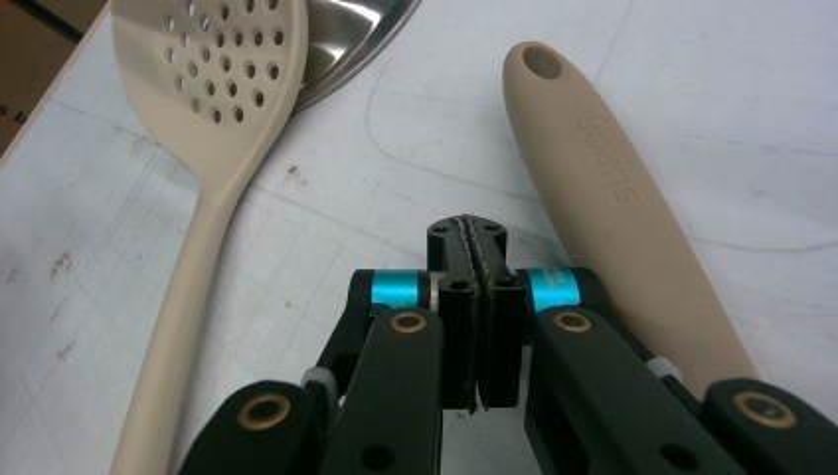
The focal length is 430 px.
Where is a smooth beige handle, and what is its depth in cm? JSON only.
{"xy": [623, 240], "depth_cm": 8.4}
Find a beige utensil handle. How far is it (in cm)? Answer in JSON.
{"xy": [149, 430], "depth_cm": 12.6}
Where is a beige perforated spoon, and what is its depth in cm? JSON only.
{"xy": [210, 54], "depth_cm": 18.3}
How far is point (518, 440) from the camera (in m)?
0.092
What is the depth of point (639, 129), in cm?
10.5
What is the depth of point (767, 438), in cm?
4.7
